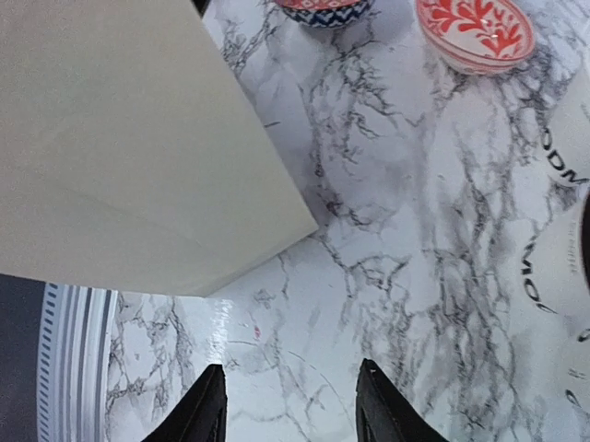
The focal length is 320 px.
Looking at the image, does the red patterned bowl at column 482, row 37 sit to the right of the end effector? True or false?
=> True.
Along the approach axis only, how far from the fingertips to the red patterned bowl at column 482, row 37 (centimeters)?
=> About 23.5 cm.
